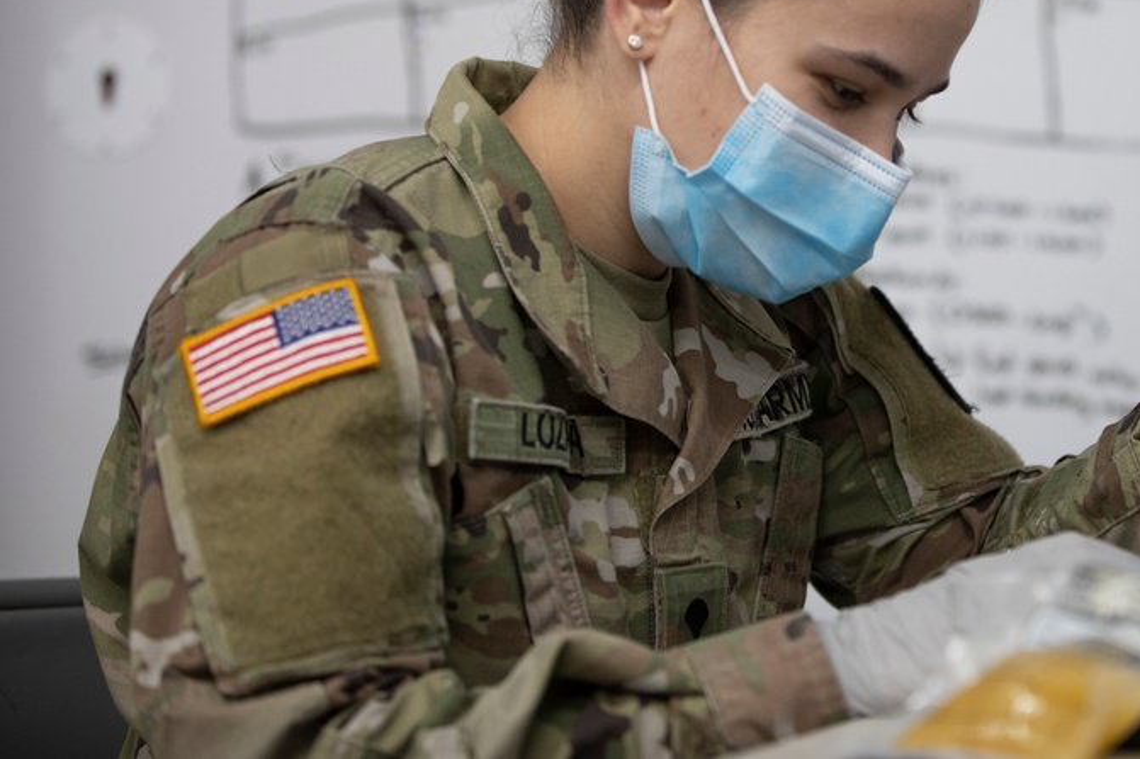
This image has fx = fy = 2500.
> How far does the mask ear loop at (x=716, y=31) lie from the point of view of this shot? Report lengths in inches. Digits only.
46.0
> When you look at this photo, can you tell me which of the two, the white latex glove at (x=952, y=617) or the uniform collar at (x=573, y=277), is positioned farther away from the camera that took it?
uniform collar
> I want to know how far the blue surgical mask at (x=763, y=194) is from the camera. Report lengths in inches. Digits only.
45.9
> Need depth of pixel (x=629, y=566) from the camera. Report lengths in inches. Digits only.
44.9
> how far away is pixel (x=272, y=272) from the camera in this shot
Report lengths in inches. Digits only.
41.1
> Report the depth value at pixel (x=383, y=221). Report lengths in inches. Digits only.
43.1
